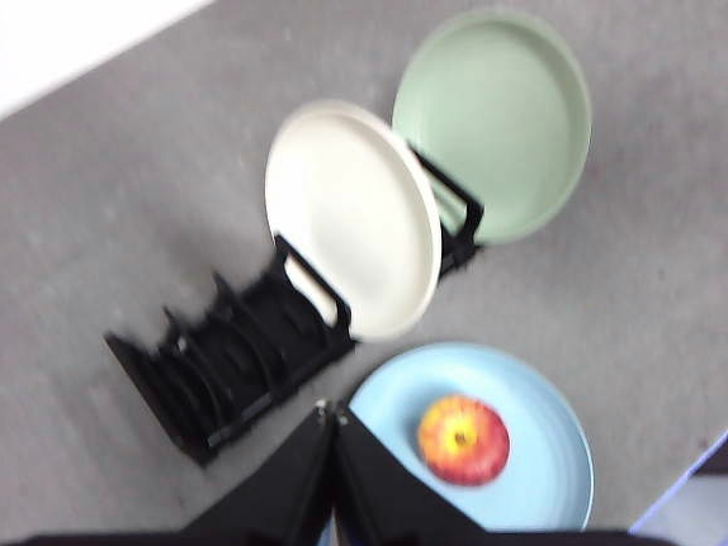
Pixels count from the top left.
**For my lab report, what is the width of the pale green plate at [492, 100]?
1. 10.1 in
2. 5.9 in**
2.

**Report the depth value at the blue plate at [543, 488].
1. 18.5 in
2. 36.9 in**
1.

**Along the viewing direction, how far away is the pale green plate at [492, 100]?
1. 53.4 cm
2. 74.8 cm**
1.

